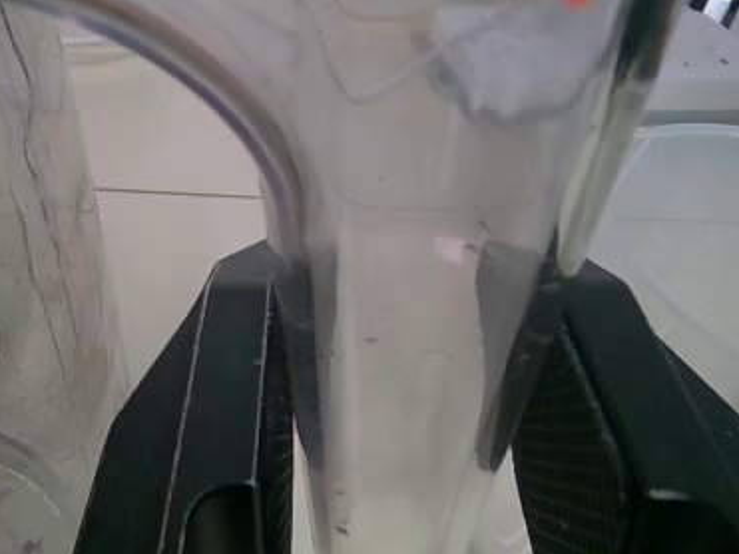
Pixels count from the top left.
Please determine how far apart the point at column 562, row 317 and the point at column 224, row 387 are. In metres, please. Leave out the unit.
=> 0.031
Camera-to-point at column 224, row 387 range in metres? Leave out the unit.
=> 0.066
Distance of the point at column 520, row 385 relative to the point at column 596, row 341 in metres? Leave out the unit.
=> 0.009
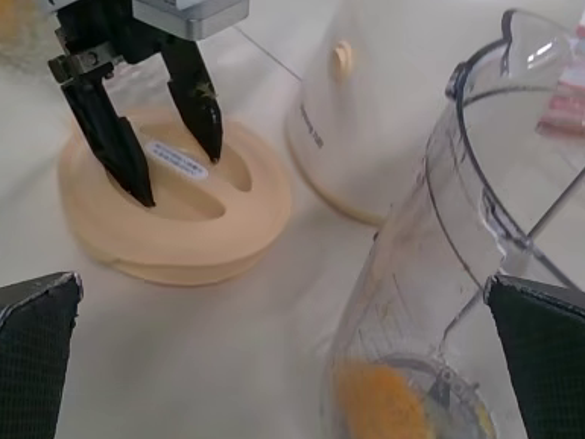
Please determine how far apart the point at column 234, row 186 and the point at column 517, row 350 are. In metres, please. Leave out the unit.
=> 0.268
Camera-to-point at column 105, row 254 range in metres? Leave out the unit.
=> 0.298
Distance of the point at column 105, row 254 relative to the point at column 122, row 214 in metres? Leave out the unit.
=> 0.026
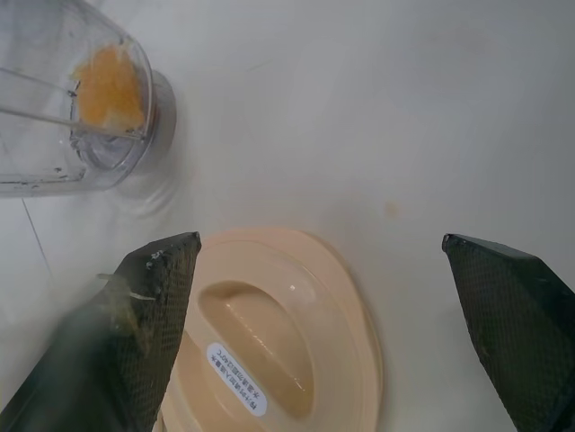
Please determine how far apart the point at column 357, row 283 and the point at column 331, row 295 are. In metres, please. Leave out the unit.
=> 0.015
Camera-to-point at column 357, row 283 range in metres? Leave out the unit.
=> 0.150
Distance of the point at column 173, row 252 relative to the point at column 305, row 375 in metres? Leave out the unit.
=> 0.100
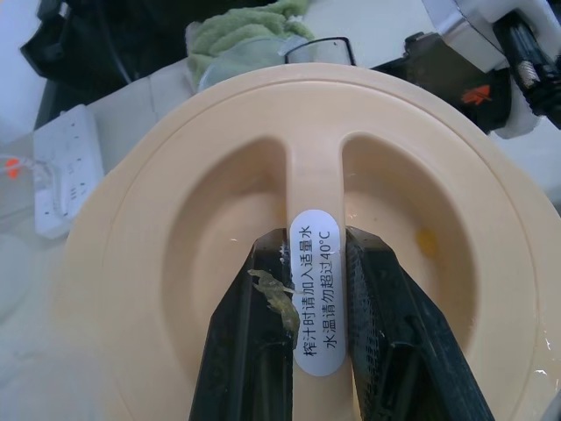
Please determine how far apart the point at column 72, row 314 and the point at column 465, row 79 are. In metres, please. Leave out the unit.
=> 0.178
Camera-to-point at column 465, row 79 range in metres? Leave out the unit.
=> 0.156
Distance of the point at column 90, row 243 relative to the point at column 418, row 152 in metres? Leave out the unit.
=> 0.099
